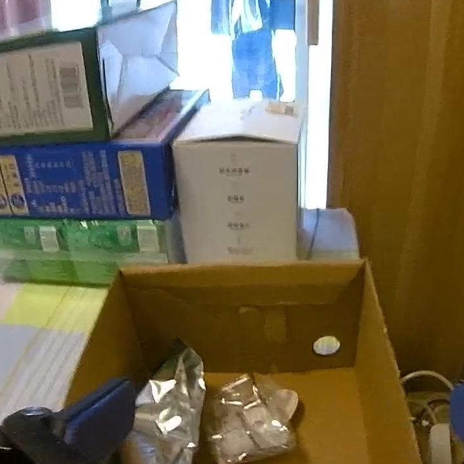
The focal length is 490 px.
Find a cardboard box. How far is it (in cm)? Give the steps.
Position in the image: (238, 175)
Edges: (177, 183), (298, 181)
Size in pixels = sqrt((298 - 177)**2 + (183 - 181)**2) = 121 px
Actual size ~ 12.9 cm
Depth = focal length * actual size / size in pixels = 490 * 12.9 / 121 = 52.2 cm
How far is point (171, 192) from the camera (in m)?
0.51
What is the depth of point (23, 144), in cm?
47.0
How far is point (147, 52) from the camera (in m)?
0.54
